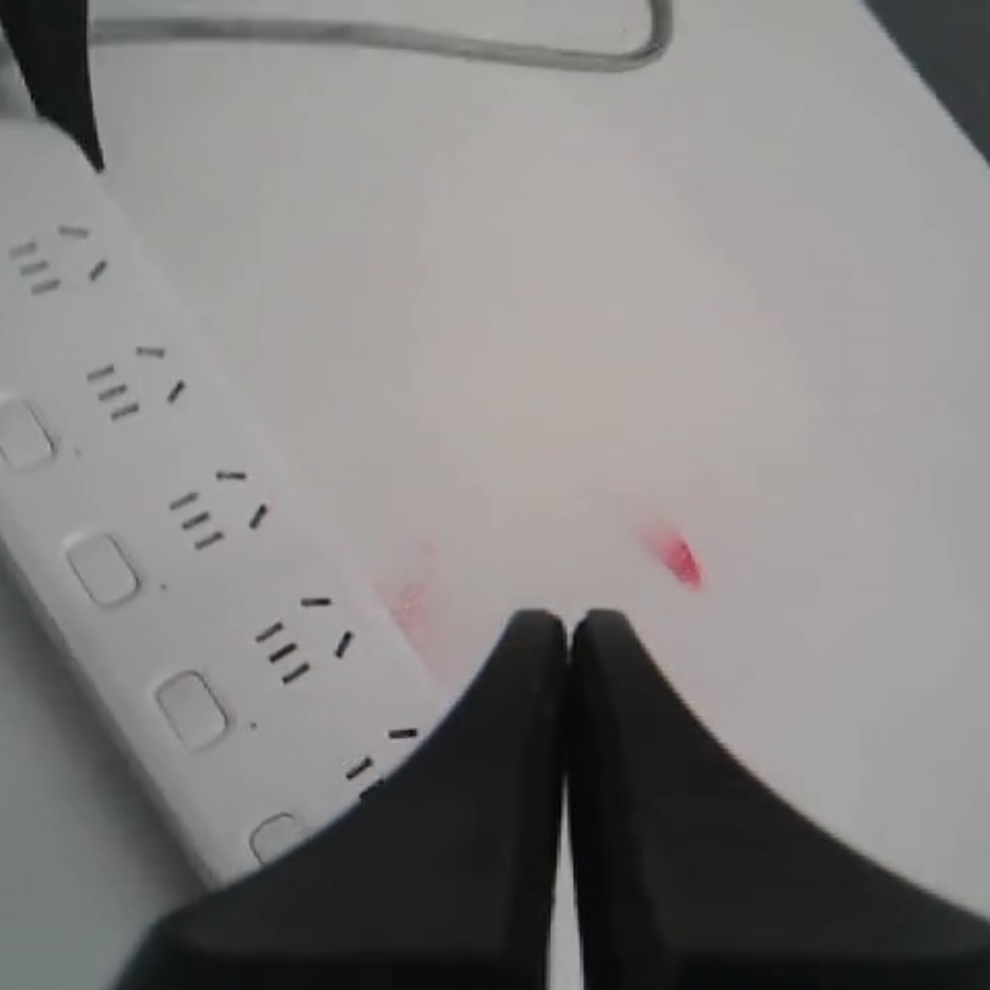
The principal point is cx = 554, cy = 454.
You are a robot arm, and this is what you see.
Can you work out the 3D position of the power strip relative to the camera? Please use x forward, y right, z up and give the numbers in millimeters.
Answer: (262, -76, -59)
The camera defines the axes x forward, y right, z up. What's the position of the switch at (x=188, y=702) relative to it in millimeters?
Answer: (254, -91, -62)
